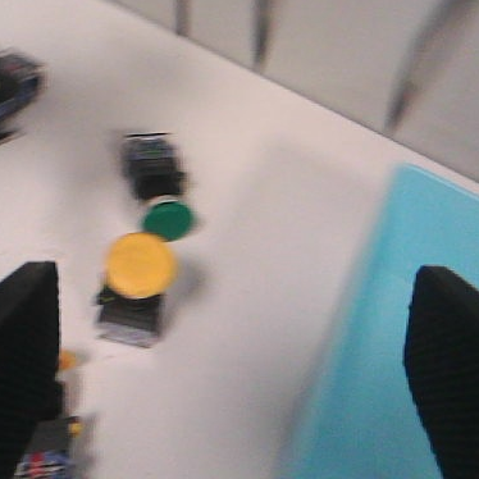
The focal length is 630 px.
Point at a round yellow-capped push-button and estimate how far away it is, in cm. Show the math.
Location: (141, 264)
Edges: (105, 268), (176, 263)
Apparent size = √((176 - 105)² + (268 - 263)²) = 71 px
Physical size ≈ 3.8 cm
Distance = focal length × physical size / apparent size = 630 × 3.8 / 71 = 33.7 cm
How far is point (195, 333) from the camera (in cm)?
41.0
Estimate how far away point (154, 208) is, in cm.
42.8
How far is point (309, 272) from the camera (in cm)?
45.9
